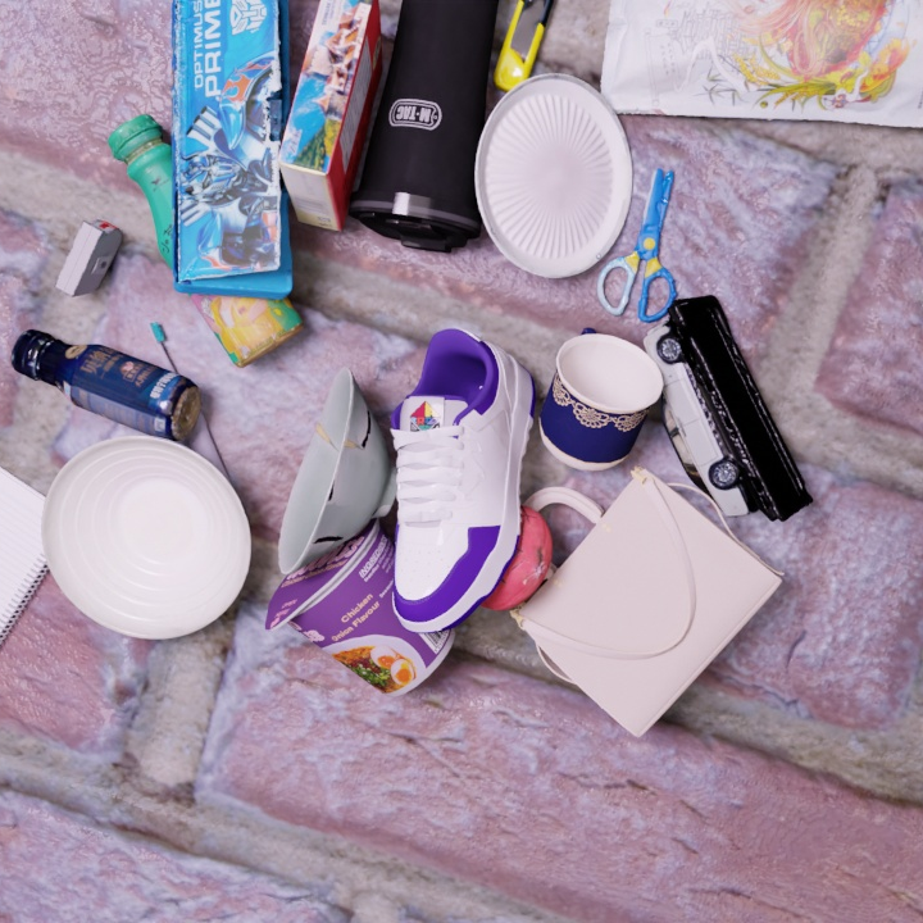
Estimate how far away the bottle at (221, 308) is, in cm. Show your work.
Edges: (127, 121), (286, 340)
True size ≈ 22.0 cm
Size in the image = √((286 - 127)² + (340 - 121)²) = 271 px
Focal length ≈ 1180 px
Distance from the camera = focal length × true size / size in the image = 1180 × 22.0 / 271 = 95.8 cm
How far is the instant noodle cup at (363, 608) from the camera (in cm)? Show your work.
Edges: (319, 560), (406, 693)
True size ≈ 13.2 cm
Size in the image = √((406 - 319)² + (693 - 560)²) = 159 px
Distance from the camera = focal length × true size / size in the image = 1180 × 13.2 / 159 = 98.0 cm
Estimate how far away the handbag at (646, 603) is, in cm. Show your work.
Edges: (531, 496), (712, 661)
True size ≈ 20.5 cm
Size in the image = √((712 - 531)² + (661 - 496)²) = 245 px
Distance from the camera = focal length × true size / size in the image = 1180 × 20.5 / 245 = 98.7 cm
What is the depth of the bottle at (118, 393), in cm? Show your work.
Edges: (13, 345), (198, 418)
True size ≈ 16.5 cm
Size in the image = √((198 - 13)² + (418 - 345)²) = 199 px
Distance from the camera = focal length × true size / size in the image = 1180 × 16.5 / 199 = 97.8 cm
